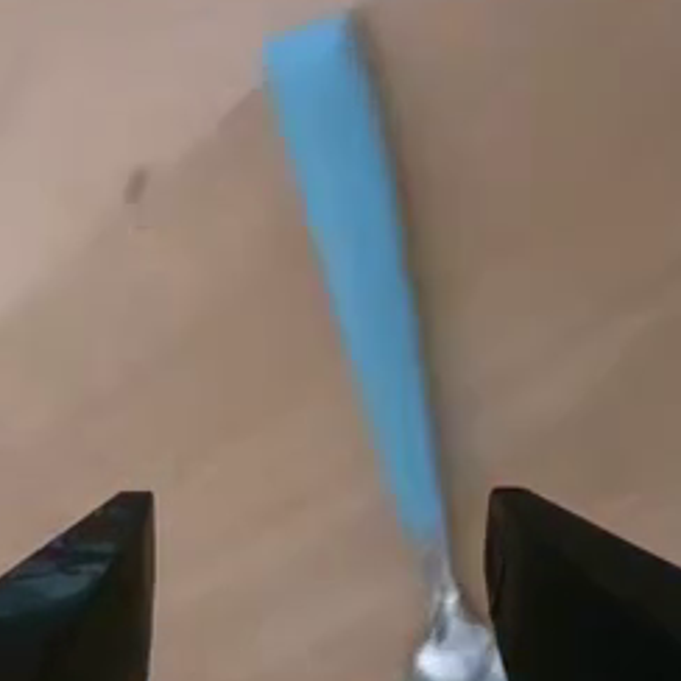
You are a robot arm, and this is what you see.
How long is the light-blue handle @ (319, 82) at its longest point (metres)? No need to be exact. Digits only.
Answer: 0.09
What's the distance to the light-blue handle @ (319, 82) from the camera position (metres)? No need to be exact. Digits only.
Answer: 0.14
